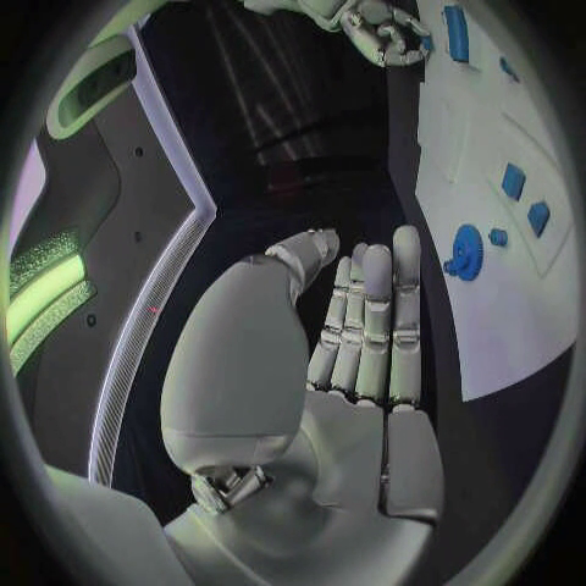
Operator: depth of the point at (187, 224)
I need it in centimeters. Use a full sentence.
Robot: Measured from the camera, the point at (187, 224) is 119.8 cm away.
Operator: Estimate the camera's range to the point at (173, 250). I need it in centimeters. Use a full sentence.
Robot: In this image, the depth of the point at (173, 250) is roughly 113.3 cm.
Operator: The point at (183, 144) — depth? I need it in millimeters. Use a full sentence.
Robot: The camera is separated from the point at (183, 144) by 978 mm.
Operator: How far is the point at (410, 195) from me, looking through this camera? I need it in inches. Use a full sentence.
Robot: In camera coordinates, the point at (410, 195) has a depth of 13.5 in.
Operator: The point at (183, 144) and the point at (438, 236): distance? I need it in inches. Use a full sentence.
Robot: A straight line from the point at (183, 144) to the point at (438, 236) would be 65.8 in long.
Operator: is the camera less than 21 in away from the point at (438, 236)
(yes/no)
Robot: yes
